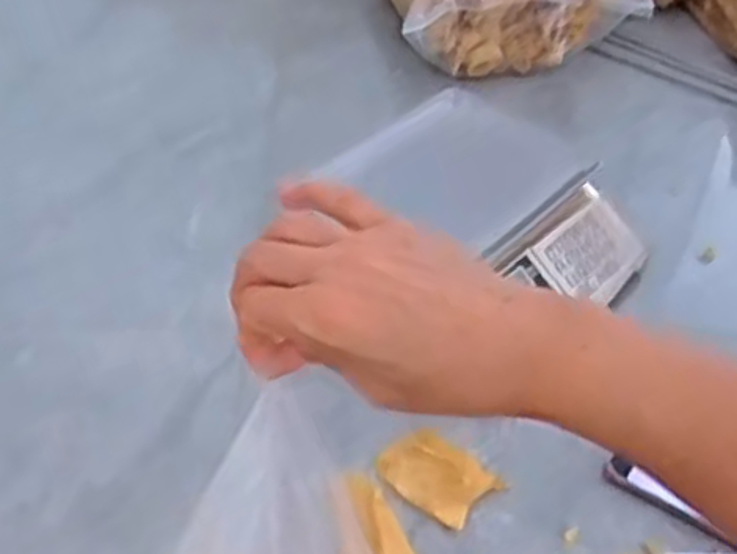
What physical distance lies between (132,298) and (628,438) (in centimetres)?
83.5

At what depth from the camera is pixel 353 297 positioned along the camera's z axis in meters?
0.378

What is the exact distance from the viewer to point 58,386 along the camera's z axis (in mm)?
1020

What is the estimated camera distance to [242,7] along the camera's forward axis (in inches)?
61.84

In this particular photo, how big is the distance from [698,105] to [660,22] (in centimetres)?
23.0

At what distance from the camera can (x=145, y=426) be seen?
0.995 m

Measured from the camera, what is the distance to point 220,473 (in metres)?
0.956

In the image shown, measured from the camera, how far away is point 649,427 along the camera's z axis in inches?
13.68

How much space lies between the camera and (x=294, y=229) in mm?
413

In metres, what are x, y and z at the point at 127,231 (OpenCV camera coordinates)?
(-0.283, -0.054, 1.177)

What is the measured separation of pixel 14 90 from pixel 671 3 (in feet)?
3.546

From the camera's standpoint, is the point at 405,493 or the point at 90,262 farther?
the point at 90,262

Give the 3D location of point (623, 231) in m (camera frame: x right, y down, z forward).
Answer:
(0.318, -0.057, 1.205)

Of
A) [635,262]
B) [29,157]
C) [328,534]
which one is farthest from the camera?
[29,157]

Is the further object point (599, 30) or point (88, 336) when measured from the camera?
point (599, 30)

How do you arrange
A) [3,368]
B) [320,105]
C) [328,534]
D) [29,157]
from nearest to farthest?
[328,534], [3,368], [29,157], [320,105]

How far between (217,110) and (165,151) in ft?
0.388

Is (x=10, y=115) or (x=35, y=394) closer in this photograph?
(x=35, y=394)

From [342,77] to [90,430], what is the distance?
2.448 feet

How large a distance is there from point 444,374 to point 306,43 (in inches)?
49.20

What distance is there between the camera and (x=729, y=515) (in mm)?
337

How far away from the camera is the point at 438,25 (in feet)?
4.540

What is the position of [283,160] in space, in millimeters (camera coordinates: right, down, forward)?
(-107, -147, 1244)
